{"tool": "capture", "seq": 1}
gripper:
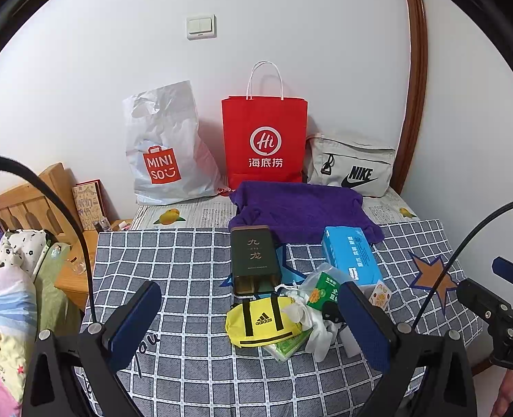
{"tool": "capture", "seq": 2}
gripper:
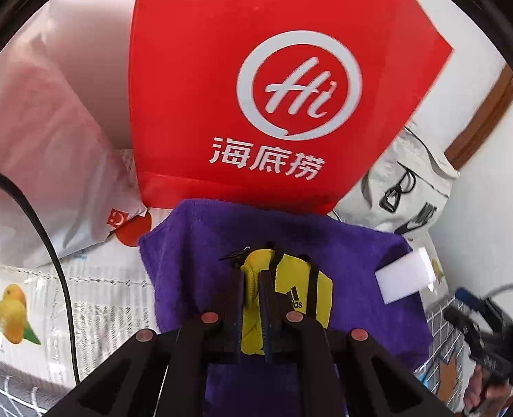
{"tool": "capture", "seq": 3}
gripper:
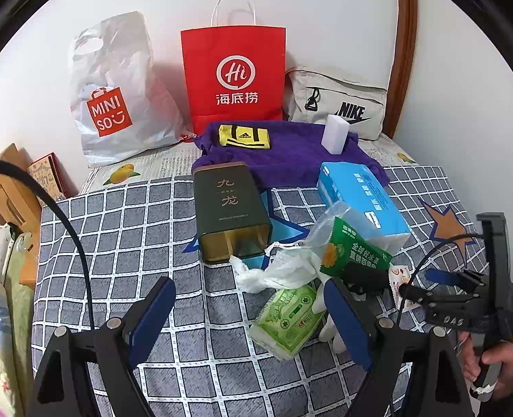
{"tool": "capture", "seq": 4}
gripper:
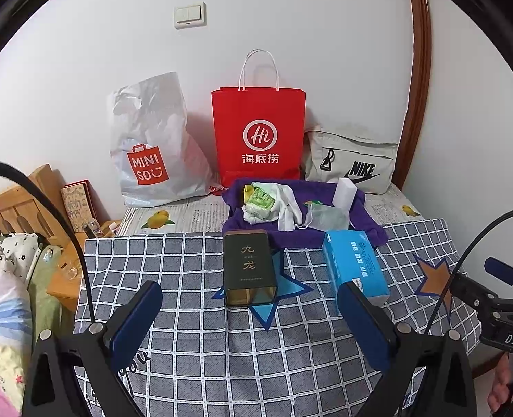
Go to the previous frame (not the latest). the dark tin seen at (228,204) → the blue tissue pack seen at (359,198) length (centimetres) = 17
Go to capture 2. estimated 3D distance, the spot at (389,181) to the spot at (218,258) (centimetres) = 23
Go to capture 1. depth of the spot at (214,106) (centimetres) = 62
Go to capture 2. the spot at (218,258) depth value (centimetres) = 19
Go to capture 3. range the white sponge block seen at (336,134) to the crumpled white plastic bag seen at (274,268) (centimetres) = 35
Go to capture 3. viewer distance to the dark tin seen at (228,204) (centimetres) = 23
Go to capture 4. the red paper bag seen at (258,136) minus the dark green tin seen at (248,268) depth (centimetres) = 20
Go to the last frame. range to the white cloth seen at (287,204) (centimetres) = 45
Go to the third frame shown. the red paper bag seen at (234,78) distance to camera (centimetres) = 41
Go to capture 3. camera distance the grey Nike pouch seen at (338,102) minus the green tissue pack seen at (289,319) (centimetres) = 29
